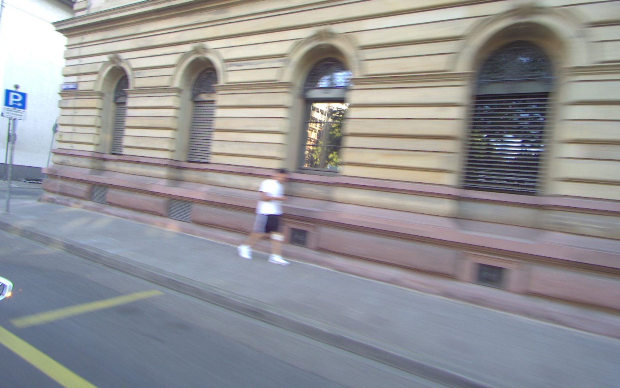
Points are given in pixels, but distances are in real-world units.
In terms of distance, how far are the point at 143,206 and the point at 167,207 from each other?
797 millimetres

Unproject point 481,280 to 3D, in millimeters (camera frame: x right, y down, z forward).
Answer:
(2724, 1194, 5085)

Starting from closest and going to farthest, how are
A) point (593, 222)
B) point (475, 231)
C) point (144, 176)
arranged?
point (593, 222) < point (475, 231) < point (144, 176)

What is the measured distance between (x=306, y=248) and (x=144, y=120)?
5.95 metres

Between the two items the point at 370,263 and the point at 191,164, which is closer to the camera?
the point at 370,263

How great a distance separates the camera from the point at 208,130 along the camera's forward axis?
332 inches

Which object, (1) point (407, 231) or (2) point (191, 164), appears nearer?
(1) point (407, 231)

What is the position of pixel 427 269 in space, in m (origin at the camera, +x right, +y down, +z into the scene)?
(1.92, 1.07, 5.27)

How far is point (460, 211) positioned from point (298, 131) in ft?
12.1

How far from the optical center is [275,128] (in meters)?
6.85

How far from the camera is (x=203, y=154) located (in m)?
8.51

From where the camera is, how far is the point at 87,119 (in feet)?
32.9

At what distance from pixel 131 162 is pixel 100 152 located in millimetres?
2013

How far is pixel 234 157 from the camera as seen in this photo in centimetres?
742

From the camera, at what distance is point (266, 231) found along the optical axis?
238 inches

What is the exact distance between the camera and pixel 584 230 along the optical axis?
176 inches

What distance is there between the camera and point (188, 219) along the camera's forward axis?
7896 mm

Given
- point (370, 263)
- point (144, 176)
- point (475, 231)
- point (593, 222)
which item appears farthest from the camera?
point (144, 176)

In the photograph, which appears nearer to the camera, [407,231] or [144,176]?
[407,231]

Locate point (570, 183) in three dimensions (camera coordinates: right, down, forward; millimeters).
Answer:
(3748, -265, 4618)

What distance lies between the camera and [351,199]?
6007 millimetres

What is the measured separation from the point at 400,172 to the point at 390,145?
495mm

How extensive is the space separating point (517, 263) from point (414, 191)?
1824 mm
